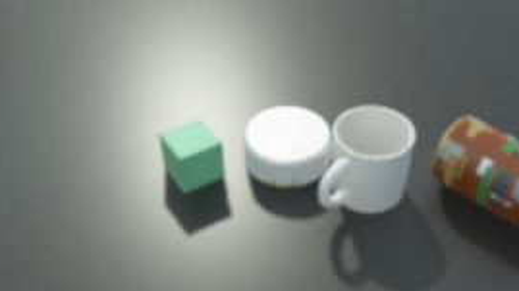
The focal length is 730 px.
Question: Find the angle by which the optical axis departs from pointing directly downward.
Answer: Roughly 49 deg

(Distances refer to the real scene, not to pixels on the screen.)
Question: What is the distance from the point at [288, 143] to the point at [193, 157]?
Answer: Roughly 9 cm

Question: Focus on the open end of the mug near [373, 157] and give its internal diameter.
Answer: Roughly 7 cm

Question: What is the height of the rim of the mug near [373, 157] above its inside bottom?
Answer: Roughly 6 cm

